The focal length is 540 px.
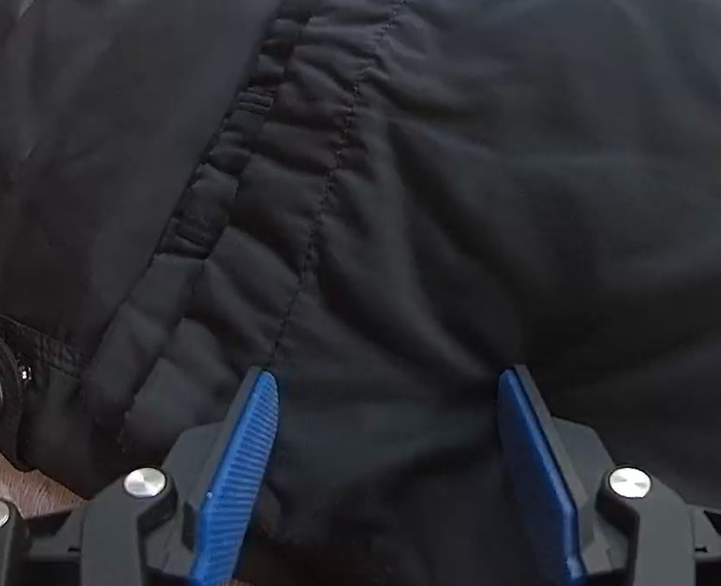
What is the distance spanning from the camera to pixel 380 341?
0.393ft

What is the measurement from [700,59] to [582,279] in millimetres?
67

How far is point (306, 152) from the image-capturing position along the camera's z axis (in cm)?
13.4

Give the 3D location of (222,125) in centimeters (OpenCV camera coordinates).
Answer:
(-4.1, -4.9, 15.2)

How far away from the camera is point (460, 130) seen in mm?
122

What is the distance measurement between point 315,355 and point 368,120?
58mm

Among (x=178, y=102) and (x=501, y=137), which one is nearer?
(x=501, y=137)

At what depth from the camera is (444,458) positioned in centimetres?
11.0

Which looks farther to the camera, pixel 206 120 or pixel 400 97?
pixel 206 120

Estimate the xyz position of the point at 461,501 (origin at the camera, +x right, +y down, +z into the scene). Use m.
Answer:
(0.020, 0.044, 0.106)

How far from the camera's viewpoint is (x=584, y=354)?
108 mm

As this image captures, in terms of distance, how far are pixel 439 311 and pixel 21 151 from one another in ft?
0.552

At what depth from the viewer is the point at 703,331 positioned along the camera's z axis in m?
0.097

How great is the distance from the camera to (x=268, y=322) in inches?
5.03

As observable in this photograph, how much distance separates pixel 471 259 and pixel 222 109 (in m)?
0.091

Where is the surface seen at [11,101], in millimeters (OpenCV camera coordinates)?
(-148, -76, 183)

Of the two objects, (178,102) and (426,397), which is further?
(178,102)

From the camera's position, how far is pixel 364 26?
0.136 meters

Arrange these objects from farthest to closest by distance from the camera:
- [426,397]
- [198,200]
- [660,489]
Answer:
1. [198,200]
2. [426,397]
3. [660,489]

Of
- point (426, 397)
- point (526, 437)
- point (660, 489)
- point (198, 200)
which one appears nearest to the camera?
point (660, 489)

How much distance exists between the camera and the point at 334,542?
0.110 metres

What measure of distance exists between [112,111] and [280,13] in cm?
6.7

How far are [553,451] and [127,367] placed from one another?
11.0 centimetres
